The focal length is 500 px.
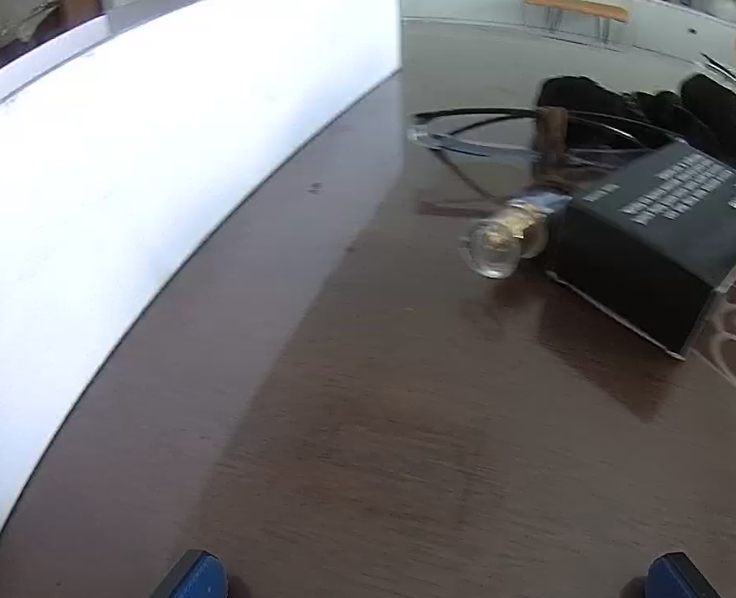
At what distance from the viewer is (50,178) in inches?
5.24

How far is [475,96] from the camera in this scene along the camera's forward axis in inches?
13.00

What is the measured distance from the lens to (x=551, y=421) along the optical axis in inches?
5.27

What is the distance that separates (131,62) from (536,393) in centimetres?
17.8

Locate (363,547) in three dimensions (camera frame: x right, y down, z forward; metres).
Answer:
(-0.002, 0.061, 0.113)

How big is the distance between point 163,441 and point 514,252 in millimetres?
133

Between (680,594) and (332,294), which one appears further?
(332,294)

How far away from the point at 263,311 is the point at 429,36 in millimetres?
437

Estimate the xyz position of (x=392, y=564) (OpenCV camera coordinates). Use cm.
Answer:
(0.5, 6.4, 10.9)

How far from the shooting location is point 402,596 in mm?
103

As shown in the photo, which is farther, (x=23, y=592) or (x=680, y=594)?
(x=23, y=592)

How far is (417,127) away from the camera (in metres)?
0.291

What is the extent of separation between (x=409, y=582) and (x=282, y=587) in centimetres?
3.2

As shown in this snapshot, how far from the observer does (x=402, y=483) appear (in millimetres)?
125

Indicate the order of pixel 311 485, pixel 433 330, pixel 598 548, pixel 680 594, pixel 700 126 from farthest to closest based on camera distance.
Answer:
pixel 700 126
pixel 433 330
pixel 311 485
pixel 598 548
pixel 680 594

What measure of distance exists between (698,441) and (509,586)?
7.5 cm

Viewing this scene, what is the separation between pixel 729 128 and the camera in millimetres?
248

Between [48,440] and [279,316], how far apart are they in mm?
96

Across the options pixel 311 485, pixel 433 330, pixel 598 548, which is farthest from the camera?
pixel 433 330

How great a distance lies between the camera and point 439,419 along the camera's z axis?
0.139 metres

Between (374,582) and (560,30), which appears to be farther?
(560,30)

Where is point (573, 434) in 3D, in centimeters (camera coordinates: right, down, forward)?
(5.8, 3.7, 13.0)

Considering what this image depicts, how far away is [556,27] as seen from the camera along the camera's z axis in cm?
231.2
